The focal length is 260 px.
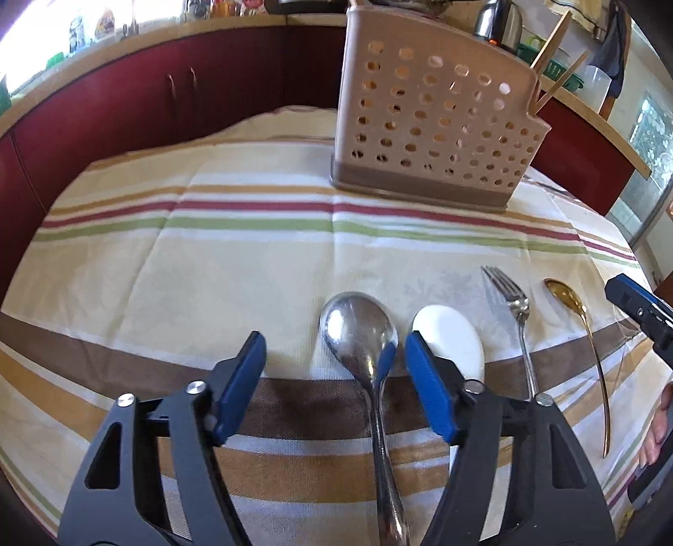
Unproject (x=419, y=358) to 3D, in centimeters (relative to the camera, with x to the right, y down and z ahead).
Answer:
(3.3, 3.5, 9.5)

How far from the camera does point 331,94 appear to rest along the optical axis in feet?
2.189

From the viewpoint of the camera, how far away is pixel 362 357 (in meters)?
0.116

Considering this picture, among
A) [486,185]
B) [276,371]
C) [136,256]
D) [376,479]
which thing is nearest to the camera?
[376,479]

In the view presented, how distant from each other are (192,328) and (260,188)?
127mm

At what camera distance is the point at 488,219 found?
213 millimetres

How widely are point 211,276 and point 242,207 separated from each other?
0.214 feet

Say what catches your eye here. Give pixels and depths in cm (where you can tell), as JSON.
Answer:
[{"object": "gold spoon", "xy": [567, 296]}, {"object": "steel fork", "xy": [510, 298], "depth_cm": 15.0}, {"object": "steel spoon", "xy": [362, 331], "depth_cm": 12.3}, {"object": "white ceramic spoon", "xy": [453, 339], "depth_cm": 11.9}]

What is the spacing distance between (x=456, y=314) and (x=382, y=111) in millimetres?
141

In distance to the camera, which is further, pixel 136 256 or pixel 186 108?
pixel 186 108

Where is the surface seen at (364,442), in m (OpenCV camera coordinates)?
(0.013, 0.080, 0.101)

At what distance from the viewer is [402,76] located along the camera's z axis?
0.424ft

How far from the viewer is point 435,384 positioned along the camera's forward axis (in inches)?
3.06

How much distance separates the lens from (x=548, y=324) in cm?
14.8

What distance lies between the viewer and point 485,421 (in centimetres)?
5.5

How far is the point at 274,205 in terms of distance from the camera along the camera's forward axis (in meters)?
0.189

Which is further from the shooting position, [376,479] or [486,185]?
[486,185]

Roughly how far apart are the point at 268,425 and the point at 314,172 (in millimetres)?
199
